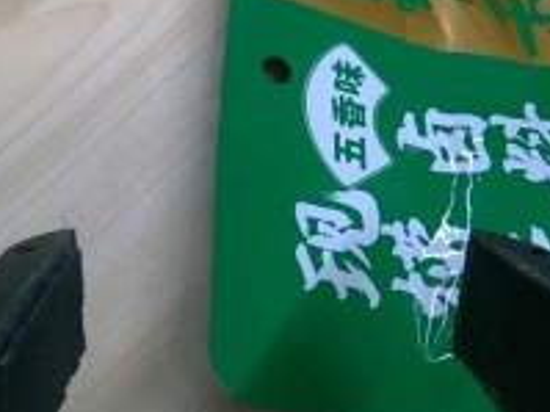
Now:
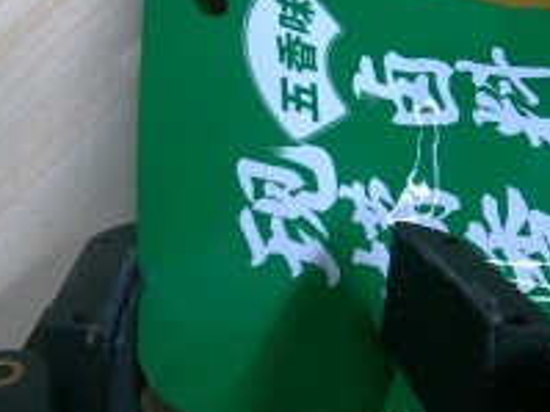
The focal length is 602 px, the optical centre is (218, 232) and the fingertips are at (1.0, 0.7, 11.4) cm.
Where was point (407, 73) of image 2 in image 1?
[445, 127]
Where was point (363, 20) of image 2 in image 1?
[407, 82]
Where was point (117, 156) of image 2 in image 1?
[200, 186]
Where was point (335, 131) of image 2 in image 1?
[380, 178]
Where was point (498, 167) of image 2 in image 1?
[525, 209]
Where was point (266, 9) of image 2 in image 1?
[323, 75]
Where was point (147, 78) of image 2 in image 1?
[225, 129]
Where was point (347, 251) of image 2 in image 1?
[387, 280]
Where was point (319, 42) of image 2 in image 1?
[368, 102]
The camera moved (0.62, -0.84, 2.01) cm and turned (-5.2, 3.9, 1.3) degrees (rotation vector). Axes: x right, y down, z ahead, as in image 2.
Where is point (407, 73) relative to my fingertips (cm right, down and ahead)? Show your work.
Match in image 1: (445, 127)
Lens distortion: small
Without the rotation = (445, 127) rotated by (5.2, -3.9, -1.3) degrees = (400, 68)
Disparity in x = 400 − 407 = -7 px, too small to triangulate
Depth by eye ≈ 14.1 cm
Right of the camera = (x − centre x) × depth / focal length = (407 − 218) × 14.1 / 602 = 4.4 cm
Down from the camera = (y − centre y) × depth / focal length = (73 − 232) × 14.1 / 602 = -3.7 cm
From the fingertips = (right, down, depth) − fingertips = (4.4, -3.7, 14.1) − (1.0, 0.7, 11.4) = (3.4, -4.4, 2.7) cm
Would closing now pinch that exact spot? no
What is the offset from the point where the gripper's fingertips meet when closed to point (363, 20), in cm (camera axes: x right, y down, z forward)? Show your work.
Match in image 1: (407, 82)
Lens distortion: small
Without the rotation = (407, 82) rotated by (5.2, -3.9, -1.3) degrees = (363, 22)
Disparity in y = 22 − 20 = 2 px, too small to triangulate
Depth by eye ≈ 13.8 cm
Right of the camera = (x − centre x) × depth / focal length = (363 − 218) × 13.8 / 602 = 3.3 cm
Down from the camera = (y − centre y) × depth / focal length = (20 − 232) × 13.8 / 602 = -4.9 cm
From the fingertips = (right, down, depth) − fingertips = (3.3, -4.9, 13.8) − (1.0, 0.7, 11.4) = (2.3, -5.6, 2.4) cm
Would closing now pinch that exact spot? no
